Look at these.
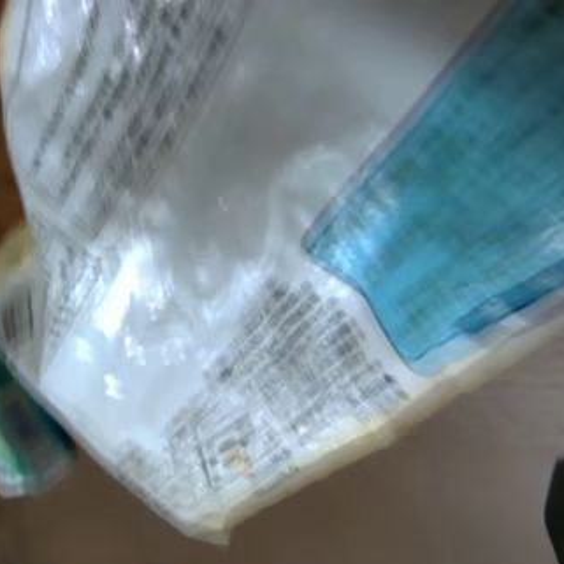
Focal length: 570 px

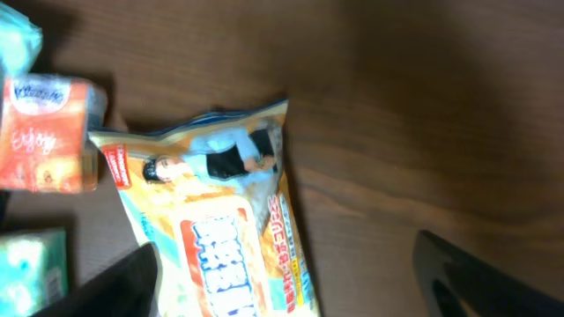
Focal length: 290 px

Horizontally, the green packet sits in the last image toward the left.
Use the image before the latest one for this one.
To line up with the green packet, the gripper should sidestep left.
